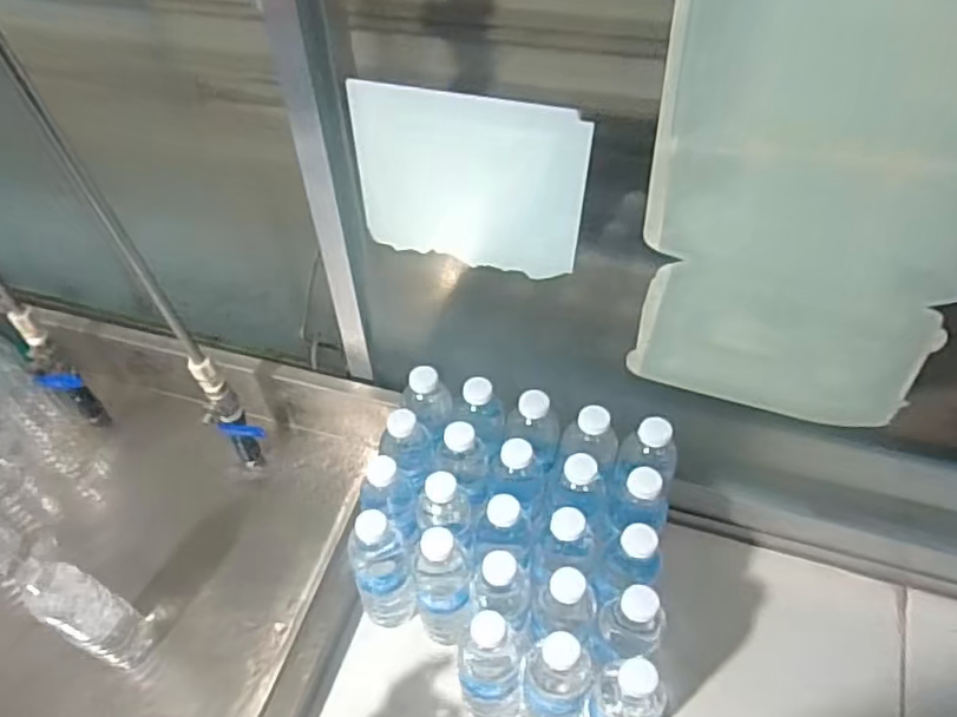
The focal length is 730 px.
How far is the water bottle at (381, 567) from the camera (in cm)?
76.9
